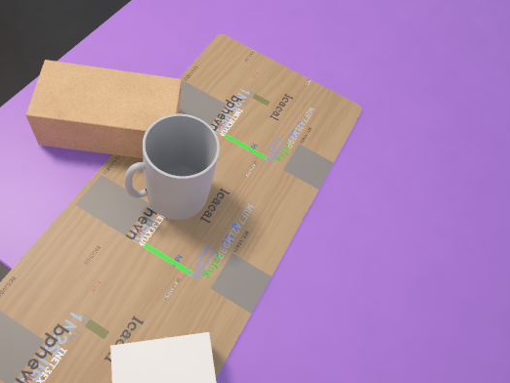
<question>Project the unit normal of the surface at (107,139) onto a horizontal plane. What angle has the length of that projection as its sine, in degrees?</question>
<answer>90</answer>
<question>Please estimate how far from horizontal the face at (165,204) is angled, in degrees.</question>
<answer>88</answer>
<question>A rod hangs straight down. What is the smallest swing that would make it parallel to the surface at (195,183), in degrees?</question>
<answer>0</answer>
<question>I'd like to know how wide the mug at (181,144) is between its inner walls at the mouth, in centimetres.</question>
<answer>9</answer>
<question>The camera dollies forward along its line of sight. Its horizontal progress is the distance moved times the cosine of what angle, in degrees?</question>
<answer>60</answer>
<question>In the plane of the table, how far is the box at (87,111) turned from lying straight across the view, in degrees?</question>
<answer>2</answer>
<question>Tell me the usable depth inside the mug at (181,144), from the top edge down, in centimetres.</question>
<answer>12</answer>
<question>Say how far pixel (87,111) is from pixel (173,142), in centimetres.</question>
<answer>13</answer>
